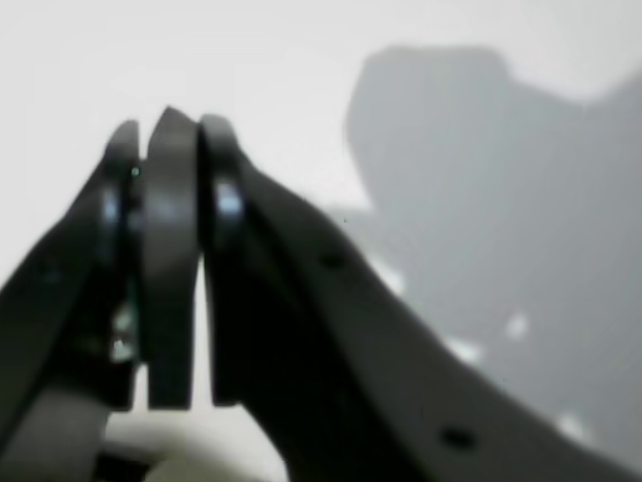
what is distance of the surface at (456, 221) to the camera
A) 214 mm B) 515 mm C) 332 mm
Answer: A
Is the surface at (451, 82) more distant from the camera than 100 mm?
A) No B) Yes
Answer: B
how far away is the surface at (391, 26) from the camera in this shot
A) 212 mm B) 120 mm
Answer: A
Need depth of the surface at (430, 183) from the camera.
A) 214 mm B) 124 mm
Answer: A
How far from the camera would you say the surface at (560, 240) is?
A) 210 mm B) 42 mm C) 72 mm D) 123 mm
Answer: A
